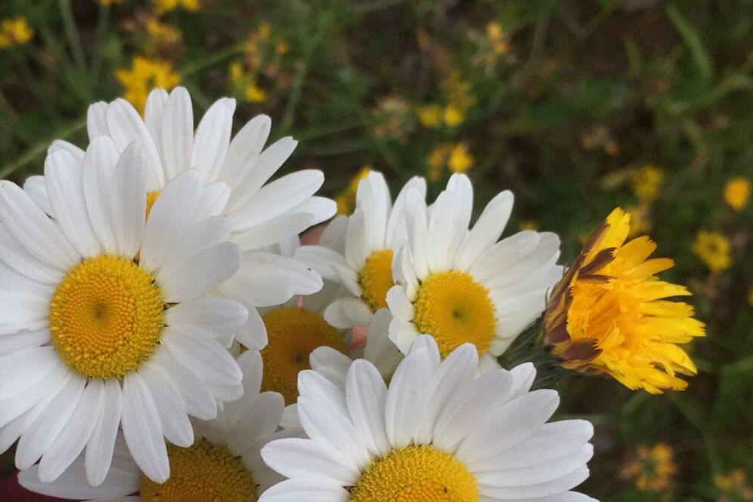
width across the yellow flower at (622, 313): 2.7 centimeters
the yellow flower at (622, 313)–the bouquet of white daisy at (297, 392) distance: 5.7 centimeters
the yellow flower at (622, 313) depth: 19.0 centimeters
